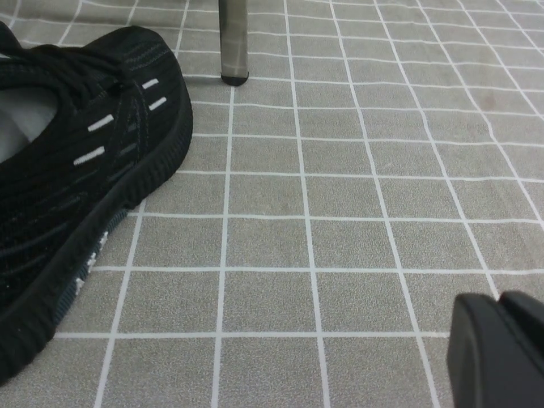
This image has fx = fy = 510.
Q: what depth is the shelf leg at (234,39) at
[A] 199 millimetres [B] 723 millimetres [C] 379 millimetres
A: C
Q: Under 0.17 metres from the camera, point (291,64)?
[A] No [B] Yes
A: A
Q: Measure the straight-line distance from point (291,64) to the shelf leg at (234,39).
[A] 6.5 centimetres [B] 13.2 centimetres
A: A
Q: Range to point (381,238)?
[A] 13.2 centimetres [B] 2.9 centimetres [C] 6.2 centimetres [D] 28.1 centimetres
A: D
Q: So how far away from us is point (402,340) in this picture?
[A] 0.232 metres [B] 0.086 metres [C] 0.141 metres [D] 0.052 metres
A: A
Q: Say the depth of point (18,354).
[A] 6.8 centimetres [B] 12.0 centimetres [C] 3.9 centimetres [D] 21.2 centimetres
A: D
